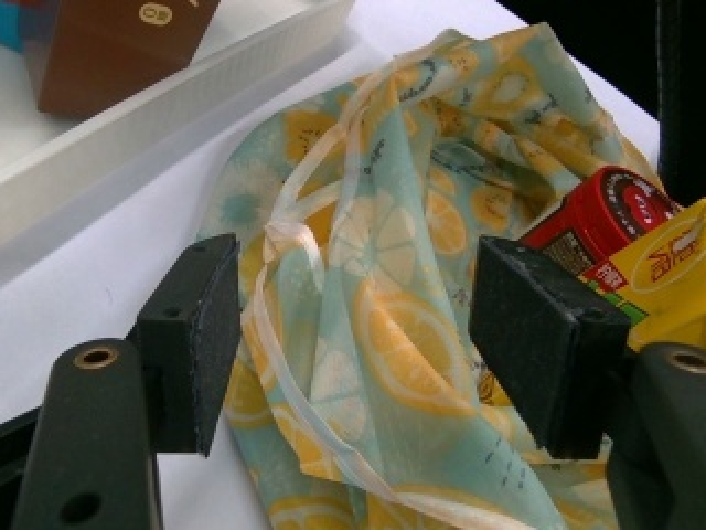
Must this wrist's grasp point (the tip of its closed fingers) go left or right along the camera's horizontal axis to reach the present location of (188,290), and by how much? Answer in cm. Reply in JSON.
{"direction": "left", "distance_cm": 2.6}

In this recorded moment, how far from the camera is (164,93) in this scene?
0.188m

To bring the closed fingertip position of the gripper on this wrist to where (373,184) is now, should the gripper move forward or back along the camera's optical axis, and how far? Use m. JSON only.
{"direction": "forward", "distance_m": 0.053}

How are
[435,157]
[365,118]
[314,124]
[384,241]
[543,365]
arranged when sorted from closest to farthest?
[543,365]
[384,241]
[365,118]
[314,124]
[435,157]

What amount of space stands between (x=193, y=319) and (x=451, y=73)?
0.553 feet

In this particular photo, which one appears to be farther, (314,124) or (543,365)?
(314,124)

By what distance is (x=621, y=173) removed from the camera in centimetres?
23.8

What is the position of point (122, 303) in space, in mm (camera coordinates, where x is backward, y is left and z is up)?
(-171, 86, -14)

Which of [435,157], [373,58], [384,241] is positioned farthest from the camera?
[373,58]

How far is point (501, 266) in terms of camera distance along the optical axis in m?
0.097

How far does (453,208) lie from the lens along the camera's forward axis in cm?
28.8

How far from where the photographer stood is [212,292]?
0.259 feet

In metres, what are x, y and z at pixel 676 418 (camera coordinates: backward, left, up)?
(-0.062, -0.039, -0.019)

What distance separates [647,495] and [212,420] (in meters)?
0.064

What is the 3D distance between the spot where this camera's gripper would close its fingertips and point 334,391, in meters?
0.035

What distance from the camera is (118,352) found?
0.067 m

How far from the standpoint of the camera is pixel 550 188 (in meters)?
0.284

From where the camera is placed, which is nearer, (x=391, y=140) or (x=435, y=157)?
(x=391, y=140)

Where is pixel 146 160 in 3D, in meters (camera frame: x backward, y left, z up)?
(-0.208, 0.093, 0.047)

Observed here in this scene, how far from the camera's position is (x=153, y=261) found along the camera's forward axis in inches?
7.29

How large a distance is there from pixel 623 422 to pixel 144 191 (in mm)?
189

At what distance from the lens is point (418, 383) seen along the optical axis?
128mm

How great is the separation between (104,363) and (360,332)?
0.265 ft

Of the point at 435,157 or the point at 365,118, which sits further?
the point at 435,157

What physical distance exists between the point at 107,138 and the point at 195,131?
0.201ft

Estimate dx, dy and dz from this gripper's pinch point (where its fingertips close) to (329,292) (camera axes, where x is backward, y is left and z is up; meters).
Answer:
(-0.033, 0.007, -0.006)

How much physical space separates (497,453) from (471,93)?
0.205 m
